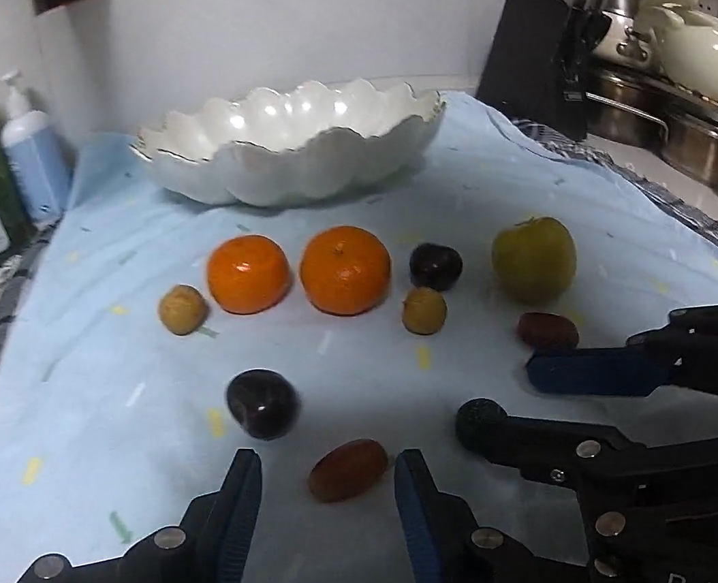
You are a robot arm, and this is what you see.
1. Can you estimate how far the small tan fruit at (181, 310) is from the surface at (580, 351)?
18.7 centimeters
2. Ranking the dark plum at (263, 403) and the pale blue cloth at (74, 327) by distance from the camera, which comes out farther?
the pale blue cloth
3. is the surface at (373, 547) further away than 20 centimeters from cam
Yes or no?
no
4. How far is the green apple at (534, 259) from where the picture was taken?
19.9 centimeters
